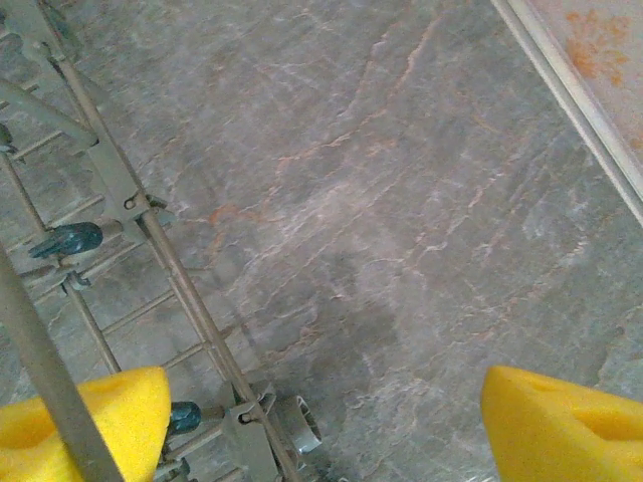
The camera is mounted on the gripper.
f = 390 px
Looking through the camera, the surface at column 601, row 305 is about 9 inches away.
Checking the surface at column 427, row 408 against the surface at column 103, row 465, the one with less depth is the surface at column 103, row 465.
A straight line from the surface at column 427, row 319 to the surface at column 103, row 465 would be 7 inches long.
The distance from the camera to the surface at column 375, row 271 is 9 inches.
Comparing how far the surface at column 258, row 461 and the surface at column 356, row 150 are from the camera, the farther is the surface at column 356, row 150.
